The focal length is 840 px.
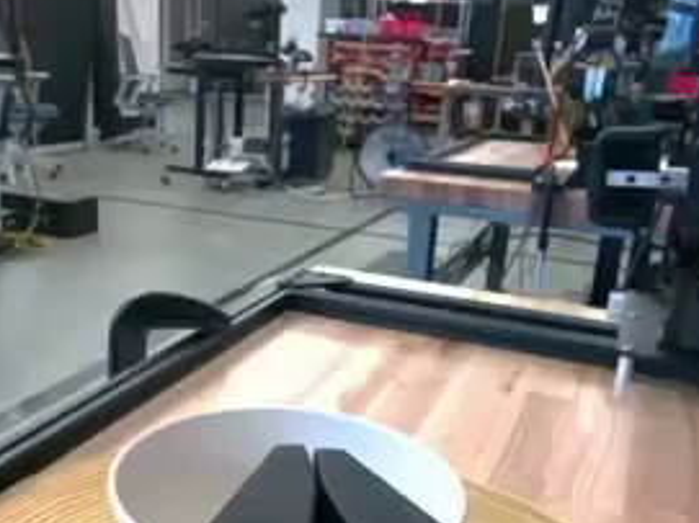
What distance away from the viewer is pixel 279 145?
4933 millimetres

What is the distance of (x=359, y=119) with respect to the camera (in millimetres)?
5029

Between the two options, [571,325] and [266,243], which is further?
[266,243]

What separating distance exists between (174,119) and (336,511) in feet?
17.792

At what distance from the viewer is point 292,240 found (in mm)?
4356

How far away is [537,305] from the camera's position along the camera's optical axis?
84.9 cm

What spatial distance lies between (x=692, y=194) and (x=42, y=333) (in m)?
2.800

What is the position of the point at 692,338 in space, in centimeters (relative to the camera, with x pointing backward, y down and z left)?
(-72.5, 6.6, -28.0)

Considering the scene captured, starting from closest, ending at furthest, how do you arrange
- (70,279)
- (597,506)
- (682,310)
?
1. (597,506)
2. (682,310)
3. (70,279)

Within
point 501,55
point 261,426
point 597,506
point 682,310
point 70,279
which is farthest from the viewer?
point 501,55

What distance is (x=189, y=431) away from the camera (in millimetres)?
400

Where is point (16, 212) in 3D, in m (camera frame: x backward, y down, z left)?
(-4.118, -0.254, 1.694)

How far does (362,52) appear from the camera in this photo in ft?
16.174

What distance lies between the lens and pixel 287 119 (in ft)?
16.308

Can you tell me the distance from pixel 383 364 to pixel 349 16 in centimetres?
447.4

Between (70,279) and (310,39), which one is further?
(310,39)

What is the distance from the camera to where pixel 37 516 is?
457 millimetres

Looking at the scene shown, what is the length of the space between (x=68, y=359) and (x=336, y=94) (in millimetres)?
2735

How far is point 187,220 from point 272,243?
26.86 inches

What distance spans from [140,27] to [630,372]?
4617mm

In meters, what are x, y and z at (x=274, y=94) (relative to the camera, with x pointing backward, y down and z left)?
(-4.930, -0.960, 0.451)

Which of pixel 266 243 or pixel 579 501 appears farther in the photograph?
pixel 266 243

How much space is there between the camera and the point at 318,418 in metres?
0.426
